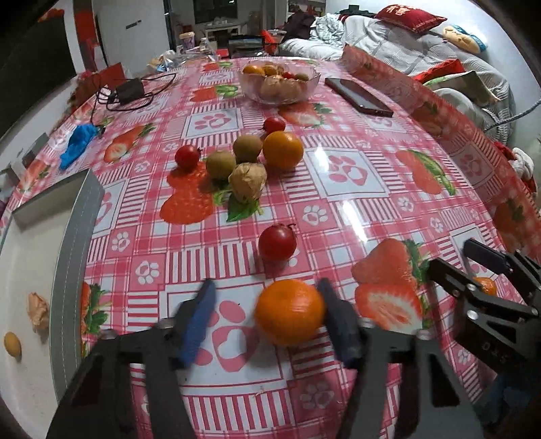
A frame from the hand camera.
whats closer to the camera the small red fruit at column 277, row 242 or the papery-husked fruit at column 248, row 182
The small red fruit

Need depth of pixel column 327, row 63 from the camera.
Around 0.455 m

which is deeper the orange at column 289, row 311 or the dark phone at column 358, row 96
The dark phone

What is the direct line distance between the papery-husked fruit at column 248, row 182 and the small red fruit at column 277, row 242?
Around 0.049 m

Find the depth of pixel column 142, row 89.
Around 0.327 m

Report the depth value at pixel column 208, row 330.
Around 0.108 m

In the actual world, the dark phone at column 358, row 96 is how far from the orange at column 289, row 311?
Around 0.367 m

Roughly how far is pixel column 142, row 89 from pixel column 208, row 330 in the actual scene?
Around 0.501 m

